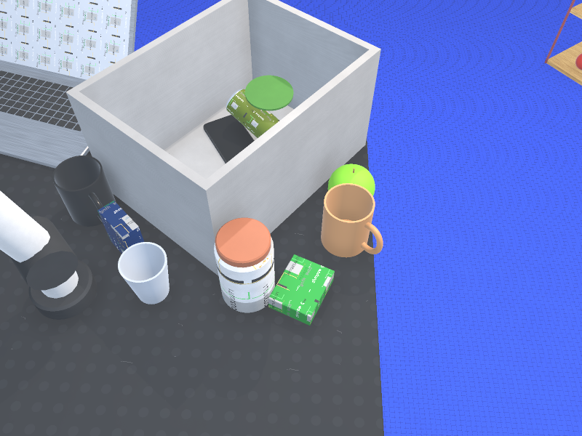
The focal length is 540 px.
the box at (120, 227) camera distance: 0.828 metres
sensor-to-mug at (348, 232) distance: 0.846 metres
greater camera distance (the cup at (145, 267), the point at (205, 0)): The point at (205, 0)
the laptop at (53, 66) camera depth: 1.156 metres
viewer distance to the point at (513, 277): 1.717 metres
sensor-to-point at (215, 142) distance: 1.048 metres
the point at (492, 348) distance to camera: 1.572 metres
